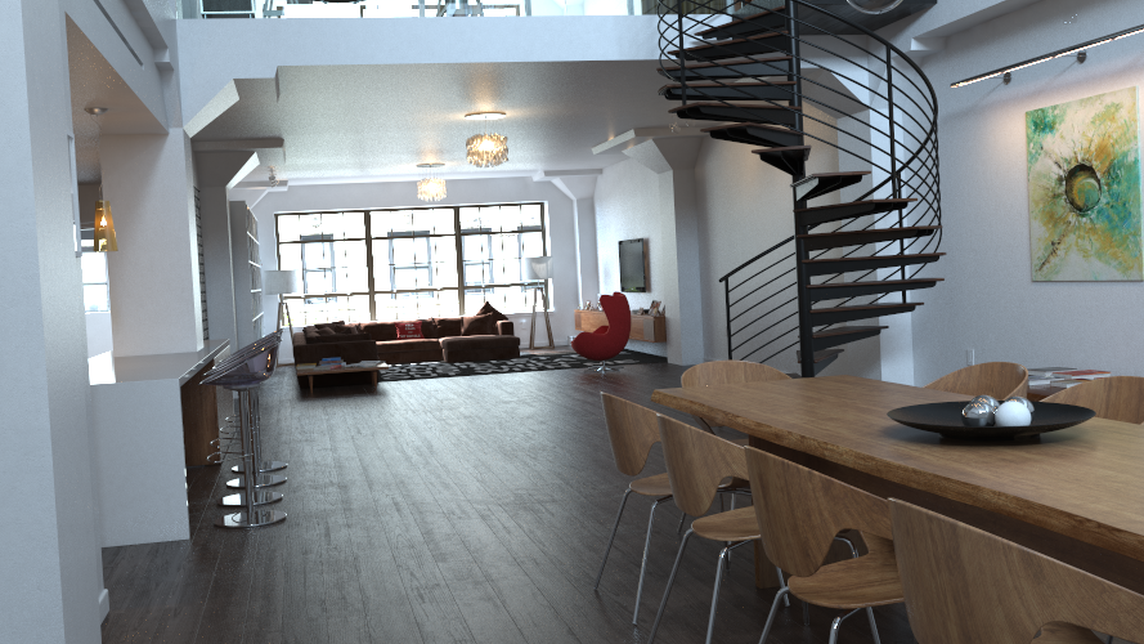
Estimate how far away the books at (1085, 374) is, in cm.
727.7
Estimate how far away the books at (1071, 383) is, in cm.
692.2
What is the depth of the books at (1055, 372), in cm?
759.3
